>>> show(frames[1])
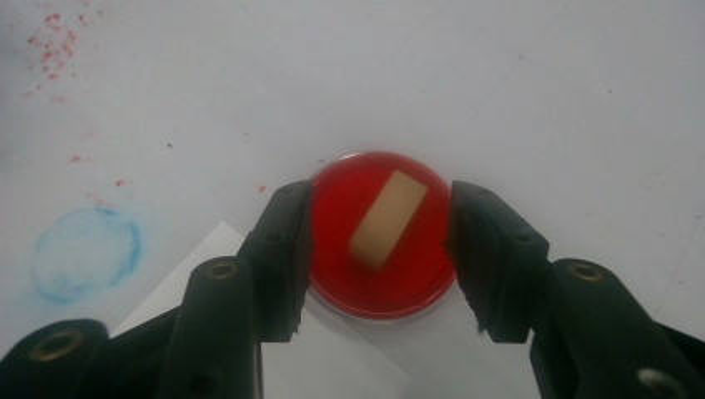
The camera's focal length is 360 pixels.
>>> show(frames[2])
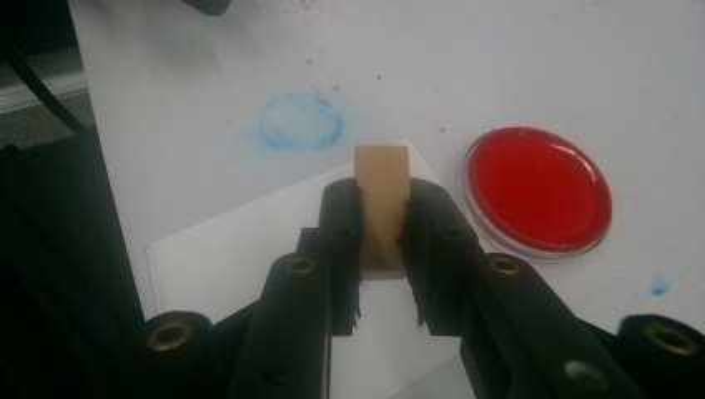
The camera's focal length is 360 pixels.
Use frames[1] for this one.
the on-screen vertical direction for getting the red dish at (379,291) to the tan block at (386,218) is up
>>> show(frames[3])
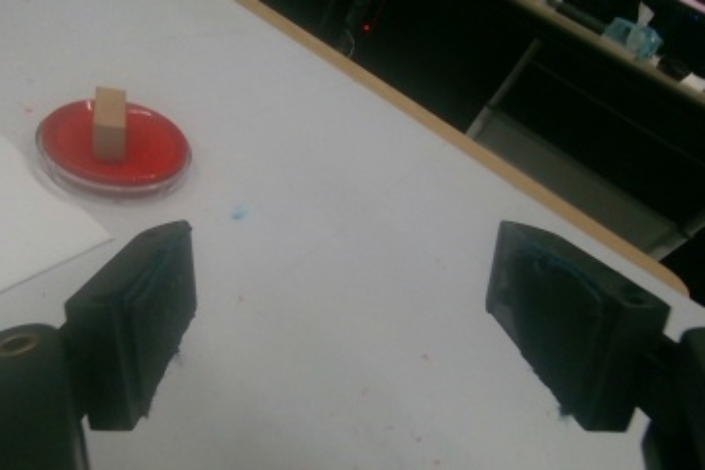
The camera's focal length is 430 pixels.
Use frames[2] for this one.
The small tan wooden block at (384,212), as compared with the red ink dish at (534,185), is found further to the left in the image.
